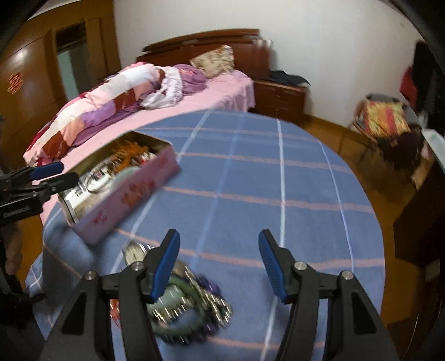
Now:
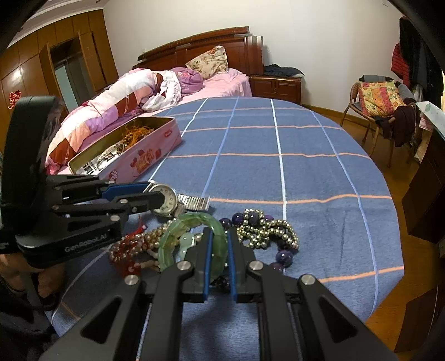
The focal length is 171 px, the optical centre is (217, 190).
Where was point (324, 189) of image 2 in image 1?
[321, 252]
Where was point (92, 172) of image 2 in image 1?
[80, 193]
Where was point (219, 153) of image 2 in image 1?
[217, 193]
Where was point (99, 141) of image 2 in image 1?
[89, 156]
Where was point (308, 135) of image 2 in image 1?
[314, 177]
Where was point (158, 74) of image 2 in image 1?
[160, 69]
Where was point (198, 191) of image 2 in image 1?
[192, 244]
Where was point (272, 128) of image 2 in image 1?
[277, 164]
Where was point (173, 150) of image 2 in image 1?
[169, 180]
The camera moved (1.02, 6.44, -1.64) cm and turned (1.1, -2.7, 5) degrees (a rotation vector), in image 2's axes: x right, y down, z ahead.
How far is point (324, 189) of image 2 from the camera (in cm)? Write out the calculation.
Same point in image 1: (321, 252)
Lens distortion: too large to triangulate
Depth by eye: about 16.9 cm
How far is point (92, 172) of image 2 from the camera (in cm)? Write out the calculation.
Same point in image 1: (80, 193)
Lens distortion: too large to triangulate
Depth by eye: about 27.5 cm
